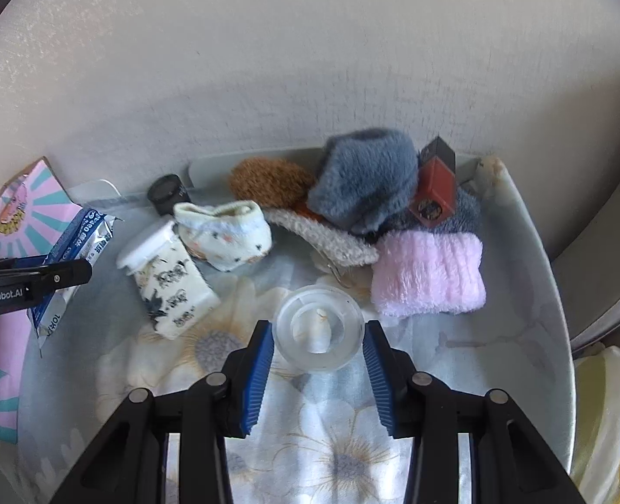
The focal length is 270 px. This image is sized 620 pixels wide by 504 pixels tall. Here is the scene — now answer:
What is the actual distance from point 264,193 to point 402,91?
0.132m

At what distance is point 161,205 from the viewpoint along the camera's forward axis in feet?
0.732

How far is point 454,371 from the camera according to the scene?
0.485ft

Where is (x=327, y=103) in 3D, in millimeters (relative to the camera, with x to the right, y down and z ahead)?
(13, -114, 182)

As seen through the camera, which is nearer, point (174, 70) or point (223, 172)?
point (174, 70)

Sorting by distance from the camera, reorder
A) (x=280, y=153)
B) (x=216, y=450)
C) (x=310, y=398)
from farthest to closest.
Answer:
(x=280, y=153)
(x=310, y=398)
(x=216, y=450)

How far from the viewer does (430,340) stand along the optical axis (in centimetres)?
16.3

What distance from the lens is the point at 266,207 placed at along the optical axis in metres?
0.199

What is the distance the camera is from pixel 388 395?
72 mm

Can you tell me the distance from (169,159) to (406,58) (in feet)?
0.727

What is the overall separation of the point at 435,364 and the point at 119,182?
343 millimetres

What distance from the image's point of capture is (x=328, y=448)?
0.419 ft

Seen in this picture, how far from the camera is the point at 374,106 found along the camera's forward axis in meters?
0.181

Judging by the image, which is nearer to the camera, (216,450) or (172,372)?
(216,450)

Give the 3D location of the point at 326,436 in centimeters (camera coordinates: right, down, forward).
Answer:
(0.9, 11.0, 13.2)

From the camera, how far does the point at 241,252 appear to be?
19.2 cm

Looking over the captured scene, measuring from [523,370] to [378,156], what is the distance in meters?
0.183
